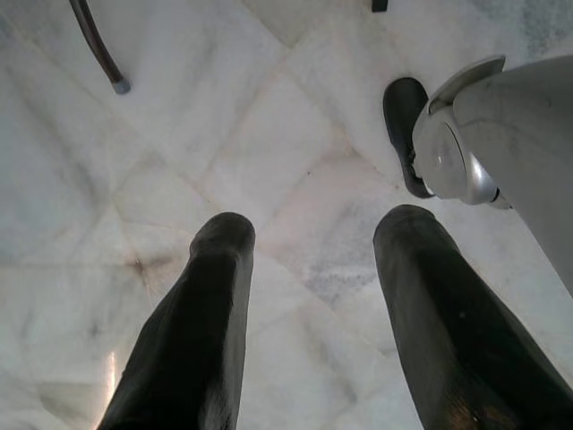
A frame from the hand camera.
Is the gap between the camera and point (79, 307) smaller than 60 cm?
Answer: no
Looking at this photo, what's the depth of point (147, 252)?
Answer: ~68.2 cm
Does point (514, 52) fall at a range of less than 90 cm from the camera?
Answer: yes
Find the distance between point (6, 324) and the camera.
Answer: ~81.0 cm
